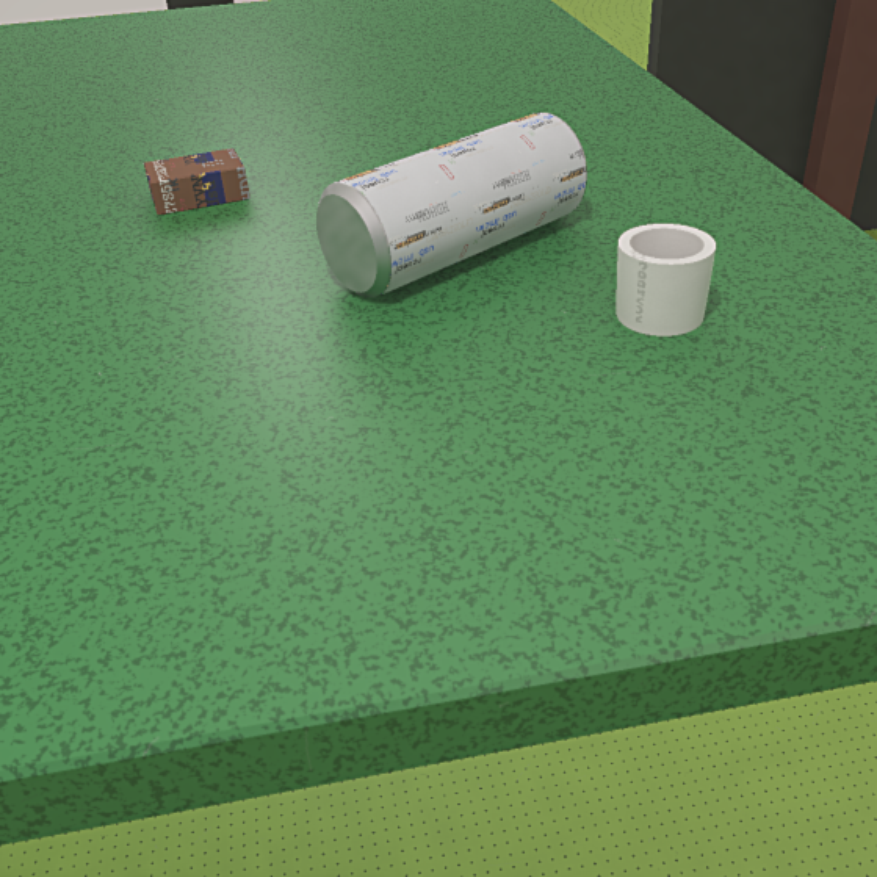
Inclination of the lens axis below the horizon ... 36°
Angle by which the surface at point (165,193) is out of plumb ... 0°
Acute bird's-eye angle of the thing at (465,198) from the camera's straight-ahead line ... 51°
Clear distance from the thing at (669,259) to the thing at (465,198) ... 6.4 centimetres
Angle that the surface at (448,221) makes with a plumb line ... 13°
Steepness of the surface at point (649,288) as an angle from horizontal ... 88°
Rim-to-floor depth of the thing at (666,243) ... 2.7 centimetres
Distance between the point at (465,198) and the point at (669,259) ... 9.4 centimetres
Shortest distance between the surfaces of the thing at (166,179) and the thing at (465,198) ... 11.3 centimetres
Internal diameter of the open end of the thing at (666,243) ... 3.0 centimetres
